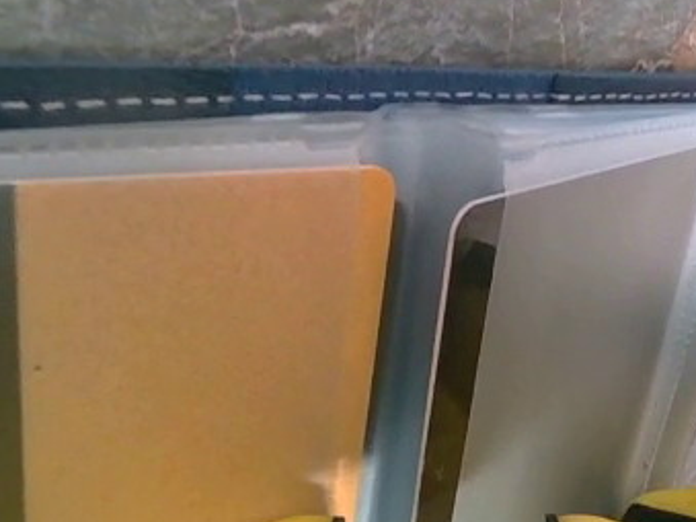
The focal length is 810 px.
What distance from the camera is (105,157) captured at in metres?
0.068

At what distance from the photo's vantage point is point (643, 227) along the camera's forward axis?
0.364 ft

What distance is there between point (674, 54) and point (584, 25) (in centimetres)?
2.2

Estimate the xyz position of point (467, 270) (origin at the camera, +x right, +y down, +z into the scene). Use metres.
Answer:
(0.013, 0.001, 0.088)

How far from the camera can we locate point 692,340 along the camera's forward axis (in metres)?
0.134

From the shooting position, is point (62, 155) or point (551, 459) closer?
point (62, 155)

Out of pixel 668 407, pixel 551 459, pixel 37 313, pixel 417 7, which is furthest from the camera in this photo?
pixel 668 407

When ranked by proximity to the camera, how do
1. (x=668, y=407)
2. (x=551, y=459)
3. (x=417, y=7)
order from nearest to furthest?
1. (x=417, y=7)
2. (x=551, y=459)
3. (x=668, y=407)

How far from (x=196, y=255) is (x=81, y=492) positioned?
0.023 meters

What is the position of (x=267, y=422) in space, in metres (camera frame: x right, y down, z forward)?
(-0.008, 0.016, 0.083)

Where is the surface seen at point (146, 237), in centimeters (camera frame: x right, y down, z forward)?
(-1.6, -0.2, 6.9)

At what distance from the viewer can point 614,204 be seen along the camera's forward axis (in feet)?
0.341

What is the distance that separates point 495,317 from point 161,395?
0.040 metres

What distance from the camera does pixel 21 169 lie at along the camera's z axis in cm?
6.3

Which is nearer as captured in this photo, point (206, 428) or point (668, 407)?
point (206, 428)

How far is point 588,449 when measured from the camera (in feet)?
0.407

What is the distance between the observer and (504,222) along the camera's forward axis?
3.53 inches

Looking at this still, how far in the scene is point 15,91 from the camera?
6.7 cm

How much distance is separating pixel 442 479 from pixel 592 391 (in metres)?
0.032

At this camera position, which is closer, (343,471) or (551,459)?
(343,471)

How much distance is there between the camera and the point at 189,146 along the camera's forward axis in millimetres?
72
